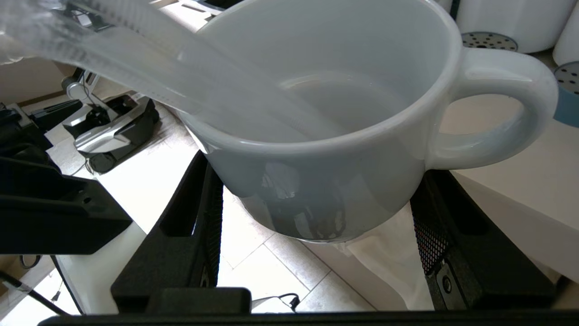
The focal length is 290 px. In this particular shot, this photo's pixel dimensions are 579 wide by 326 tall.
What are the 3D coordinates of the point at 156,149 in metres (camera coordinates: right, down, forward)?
(-0.999, -0.093, 2.178)

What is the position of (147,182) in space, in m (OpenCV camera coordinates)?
(-0.956, 0.139, 1.958)

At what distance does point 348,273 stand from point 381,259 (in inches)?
11.70

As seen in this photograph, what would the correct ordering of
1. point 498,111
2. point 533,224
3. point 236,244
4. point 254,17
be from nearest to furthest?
point 254,17
point 533,224
point 498,111
point 236,244

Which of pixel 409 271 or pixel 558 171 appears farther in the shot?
pixel 409 271

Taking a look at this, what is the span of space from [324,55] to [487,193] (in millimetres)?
399

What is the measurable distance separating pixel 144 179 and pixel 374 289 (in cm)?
164.0

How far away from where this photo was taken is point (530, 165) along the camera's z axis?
42.2 cm

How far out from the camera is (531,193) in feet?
1.28

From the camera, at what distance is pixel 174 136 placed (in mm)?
2127

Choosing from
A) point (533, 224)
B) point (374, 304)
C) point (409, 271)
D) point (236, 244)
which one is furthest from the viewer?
point (236, 244)

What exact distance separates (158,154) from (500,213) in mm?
2140

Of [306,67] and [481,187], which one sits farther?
[481,187]

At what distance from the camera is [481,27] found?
60.1 centimetres

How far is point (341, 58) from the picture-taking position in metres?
0.12

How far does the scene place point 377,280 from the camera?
0.93 m

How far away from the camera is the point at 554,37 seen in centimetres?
55.8

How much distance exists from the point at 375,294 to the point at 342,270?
15.9 cm

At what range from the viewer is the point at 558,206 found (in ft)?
1.21

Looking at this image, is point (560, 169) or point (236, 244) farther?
point (236, 244)

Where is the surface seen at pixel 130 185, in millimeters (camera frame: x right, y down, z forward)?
(-1082, 159, 1970)

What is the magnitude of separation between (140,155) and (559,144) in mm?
2299

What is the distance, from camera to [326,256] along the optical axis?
3.927 ft
